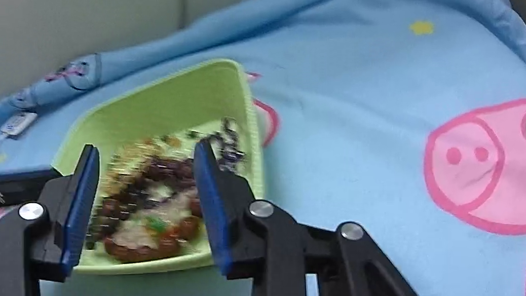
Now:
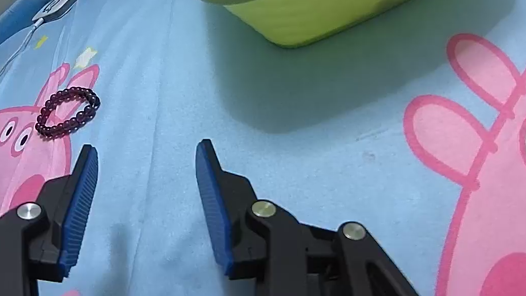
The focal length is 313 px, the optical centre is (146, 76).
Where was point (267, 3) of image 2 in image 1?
hidden
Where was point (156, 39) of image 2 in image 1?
hidden
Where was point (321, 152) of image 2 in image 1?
out of view
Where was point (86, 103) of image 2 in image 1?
hidden
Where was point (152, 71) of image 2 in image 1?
hidden
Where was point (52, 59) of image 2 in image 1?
hidden
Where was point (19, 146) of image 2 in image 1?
out of view
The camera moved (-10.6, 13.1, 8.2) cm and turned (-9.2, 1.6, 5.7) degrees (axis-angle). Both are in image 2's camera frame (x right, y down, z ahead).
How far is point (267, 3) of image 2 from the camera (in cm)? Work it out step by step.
In image 1: hidden, so can't triangulate
Estimated depth ≈ 10.9 cm
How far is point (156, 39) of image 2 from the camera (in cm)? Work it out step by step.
In image 1: hidden, so can't triangulate
Estimated depth ≈ 22.2 cm
